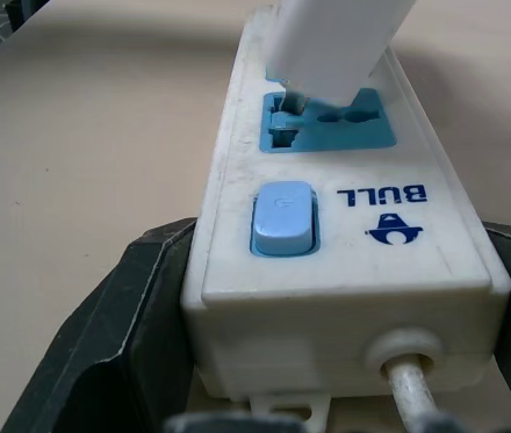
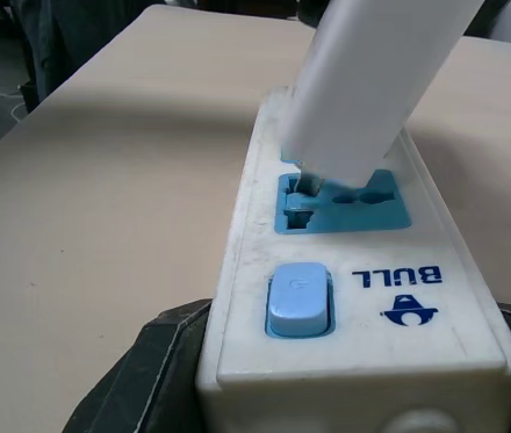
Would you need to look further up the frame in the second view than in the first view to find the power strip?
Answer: no
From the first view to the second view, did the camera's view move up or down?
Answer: up
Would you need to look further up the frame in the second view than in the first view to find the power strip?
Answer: no
